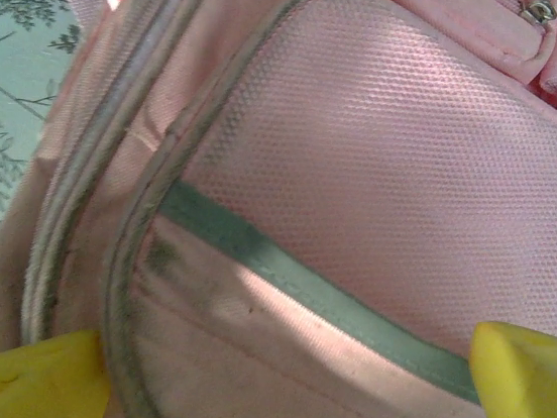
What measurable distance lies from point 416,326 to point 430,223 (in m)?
0.03

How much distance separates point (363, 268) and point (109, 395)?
0.07m

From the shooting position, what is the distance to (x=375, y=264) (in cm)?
10.5

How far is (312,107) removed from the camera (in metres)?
0.11

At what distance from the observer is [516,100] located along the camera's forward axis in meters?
0.13

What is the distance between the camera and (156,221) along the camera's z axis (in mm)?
93

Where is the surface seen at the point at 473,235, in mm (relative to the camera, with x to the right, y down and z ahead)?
(58, 8, 116)

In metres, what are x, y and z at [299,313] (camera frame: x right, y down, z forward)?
(0.005, 0.025, 0.095)

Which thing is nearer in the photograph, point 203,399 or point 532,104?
point 203,399

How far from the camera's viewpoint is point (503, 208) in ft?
0.40

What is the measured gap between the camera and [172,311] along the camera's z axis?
95mm

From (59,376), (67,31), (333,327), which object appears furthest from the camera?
(67,31)

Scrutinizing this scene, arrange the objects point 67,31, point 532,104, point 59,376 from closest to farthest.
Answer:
point 59,376 → point 532,104 → point 67,31

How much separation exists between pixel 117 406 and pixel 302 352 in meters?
0.05

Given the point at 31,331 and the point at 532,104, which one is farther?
the point at 532,104

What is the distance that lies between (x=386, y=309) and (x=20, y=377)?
0.08 meters

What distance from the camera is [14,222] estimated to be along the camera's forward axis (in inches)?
4.06

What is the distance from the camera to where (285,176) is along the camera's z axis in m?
0.10

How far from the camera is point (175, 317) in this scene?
0.311 feet

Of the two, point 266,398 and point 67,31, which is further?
point 67,31

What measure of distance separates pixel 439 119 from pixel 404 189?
2.7 cm

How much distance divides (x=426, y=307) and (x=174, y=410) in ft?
0.23

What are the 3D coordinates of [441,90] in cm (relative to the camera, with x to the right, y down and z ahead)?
(5.1, -3.7, 12.0)
